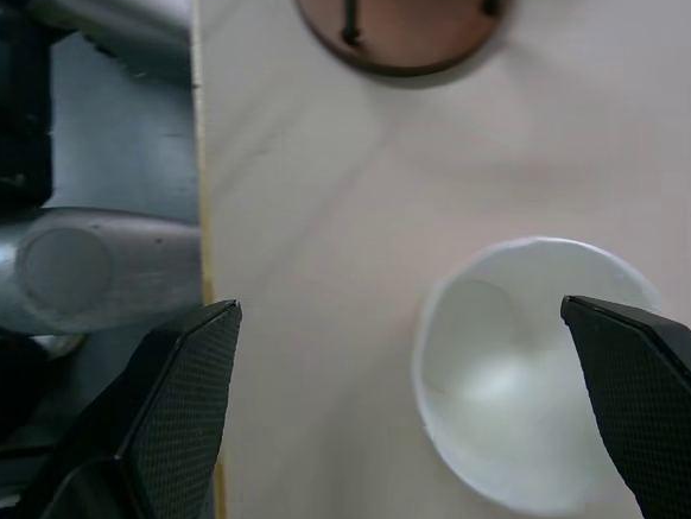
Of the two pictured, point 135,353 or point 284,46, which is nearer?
point 135,353

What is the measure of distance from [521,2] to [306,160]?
12.9 cm

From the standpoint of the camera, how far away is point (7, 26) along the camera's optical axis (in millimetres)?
311

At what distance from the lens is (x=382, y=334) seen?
0.209 meters

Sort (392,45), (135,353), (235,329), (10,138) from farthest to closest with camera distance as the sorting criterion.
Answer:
1. (10,138)
2. (392,45)
3. (235,329)
4. (135,353)

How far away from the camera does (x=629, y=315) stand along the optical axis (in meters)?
0.082

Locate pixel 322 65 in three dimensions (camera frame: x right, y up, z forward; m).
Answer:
(-0.011, 0.090, 0.217)

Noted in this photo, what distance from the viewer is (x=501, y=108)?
8.58 inches

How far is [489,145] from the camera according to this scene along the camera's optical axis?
8.54 inches

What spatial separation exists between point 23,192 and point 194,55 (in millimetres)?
188

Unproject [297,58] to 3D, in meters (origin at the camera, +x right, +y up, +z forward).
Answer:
(-0.022, 0.094, 0.217)

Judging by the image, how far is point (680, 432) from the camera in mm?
66

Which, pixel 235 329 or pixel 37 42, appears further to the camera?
pixel 37 42

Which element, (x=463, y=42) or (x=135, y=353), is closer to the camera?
(x=135, y=353)

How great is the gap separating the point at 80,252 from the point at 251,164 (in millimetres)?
189

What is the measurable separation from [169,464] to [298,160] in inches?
6.59

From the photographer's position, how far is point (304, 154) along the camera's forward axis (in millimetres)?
215

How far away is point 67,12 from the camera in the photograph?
34.5 cm

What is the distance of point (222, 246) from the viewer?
0.213 meters

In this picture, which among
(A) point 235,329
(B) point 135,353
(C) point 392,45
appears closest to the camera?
(B) point 135,353

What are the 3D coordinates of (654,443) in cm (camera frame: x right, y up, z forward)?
(4.8, -2.9, 7.1)

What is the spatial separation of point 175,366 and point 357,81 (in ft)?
0.590

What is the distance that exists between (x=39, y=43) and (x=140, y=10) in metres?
0.079
